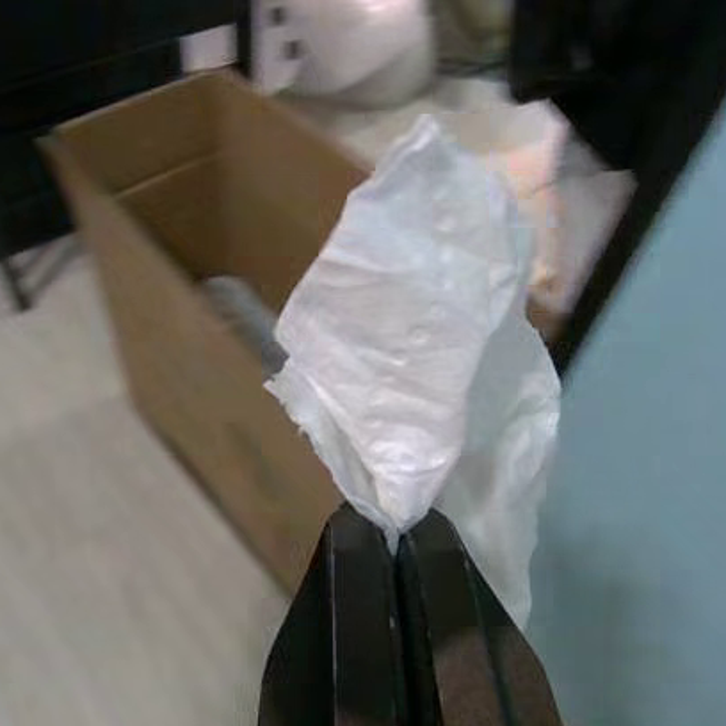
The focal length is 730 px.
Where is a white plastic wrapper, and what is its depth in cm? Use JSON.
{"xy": [419, 383], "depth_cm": 10.0}
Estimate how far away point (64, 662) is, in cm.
78.9
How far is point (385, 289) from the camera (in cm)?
10.2
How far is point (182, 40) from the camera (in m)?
0.910
